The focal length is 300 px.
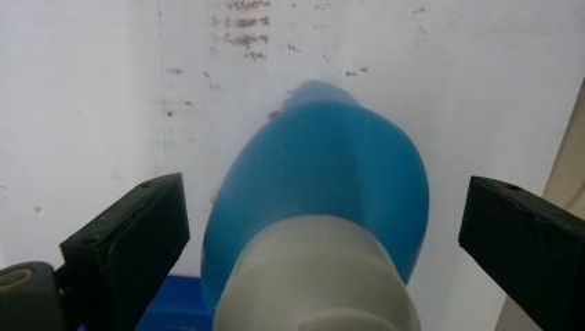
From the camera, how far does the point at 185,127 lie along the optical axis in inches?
9.16

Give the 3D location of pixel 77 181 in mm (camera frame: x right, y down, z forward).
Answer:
(-176, 12, 243)

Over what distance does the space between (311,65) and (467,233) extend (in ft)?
0.548

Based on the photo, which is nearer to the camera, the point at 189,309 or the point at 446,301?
the point at 189,309

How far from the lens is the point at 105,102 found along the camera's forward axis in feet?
0.748

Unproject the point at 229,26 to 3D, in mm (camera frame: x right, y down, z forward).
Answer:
(-46, -101, 215)

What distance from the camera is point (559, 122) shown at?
234 millimetres

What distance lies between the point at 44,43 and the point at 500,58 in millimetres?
337

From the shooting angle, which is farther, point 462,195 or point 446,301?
point 446,301

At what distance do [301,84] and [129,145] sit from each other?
0.144 meters

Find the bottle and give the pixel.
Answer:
(324, 171)

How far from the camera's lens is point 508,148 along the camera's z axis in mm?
239

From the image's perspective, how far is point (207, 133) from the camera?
0.234m

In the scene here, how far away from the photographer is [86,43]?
217 mm

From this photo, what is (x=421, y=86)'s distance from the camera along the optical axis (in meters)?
0.227

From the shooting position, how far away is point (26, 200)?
0.813 ft

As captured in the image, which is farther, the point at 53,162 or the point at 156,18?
the point at 53,162

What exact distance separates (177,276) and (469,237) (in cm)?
24.6
